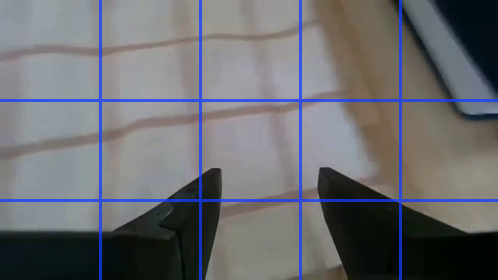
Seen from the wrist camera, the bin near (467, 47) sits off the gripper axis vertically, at 56 millimeters up.
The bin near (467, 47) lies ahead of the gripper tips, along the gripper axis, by 129 millimeters.
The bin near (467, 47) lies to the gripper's right.
